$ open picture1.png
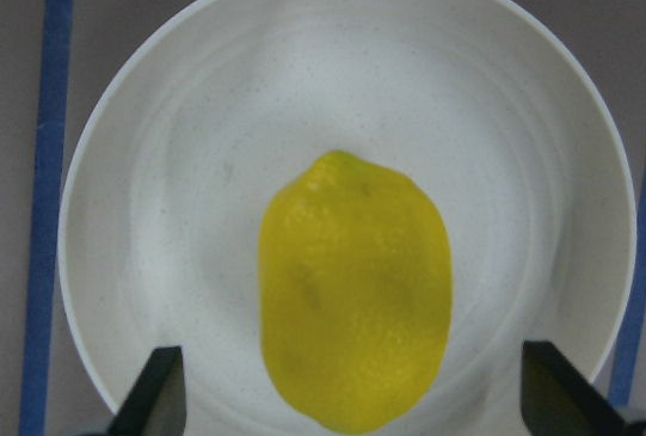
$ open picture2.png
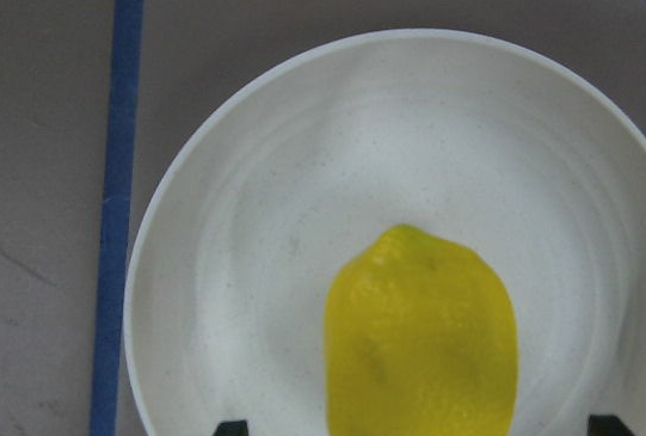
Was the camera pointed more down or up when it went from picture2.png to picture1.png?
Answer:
Down
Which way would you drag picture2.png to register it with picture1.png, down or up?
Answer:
Up
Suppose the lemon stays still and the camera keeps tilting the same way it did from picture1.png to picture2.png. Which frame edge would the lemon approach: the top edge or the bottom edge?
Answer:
The bottom edge
